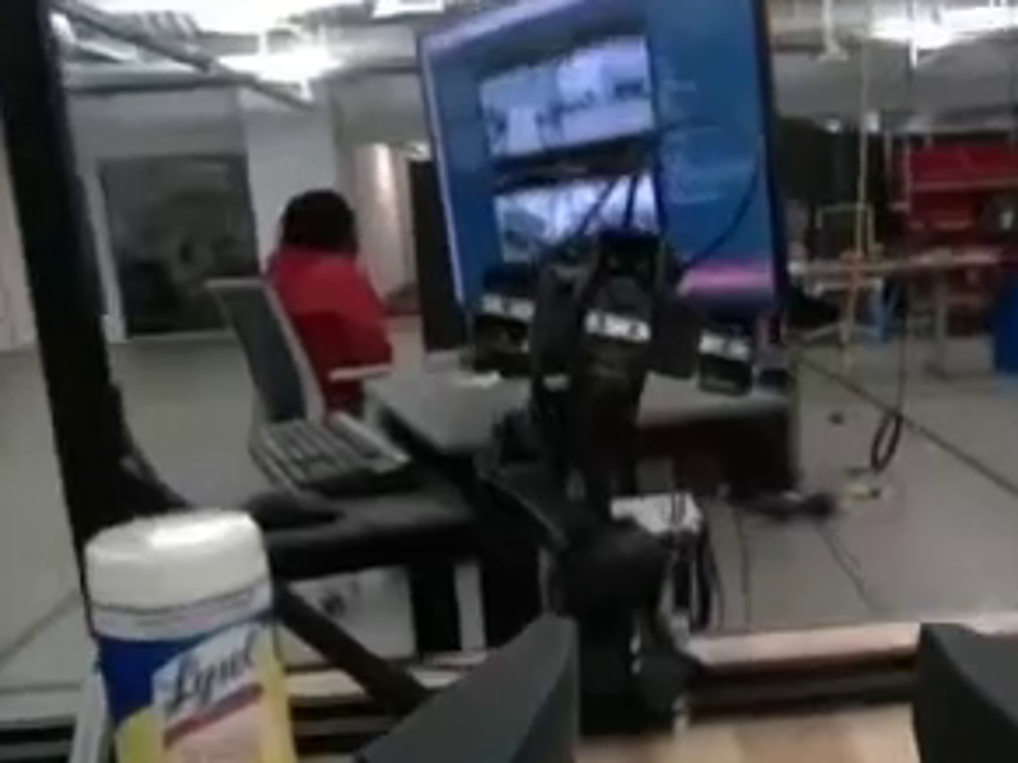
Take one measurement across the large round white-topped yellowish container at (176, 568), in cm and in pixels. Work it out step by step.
Actual size ≈ 10.2 cm
Edges: (111, 699), (280, 671)
Size in pixels = √((280 - 111)² + (699 - 671)²) = 171 px
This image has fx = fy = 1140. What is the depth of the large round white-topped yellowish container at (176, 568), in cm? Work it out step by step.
Depth = focal length · actual size / size in pixels = 1140 · 10.2 / 171 = 68.0 cm
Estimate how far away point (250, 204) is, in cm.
537.2
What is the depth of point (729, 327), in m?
0.74
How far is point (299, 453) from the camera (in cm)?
150.7
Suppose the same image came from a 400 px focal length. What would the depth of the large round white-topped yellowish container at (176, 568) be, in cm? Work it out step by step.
Depth = focal length · actual size / size in pixels = 400 · 10.2 / 171 = 23.9 cm
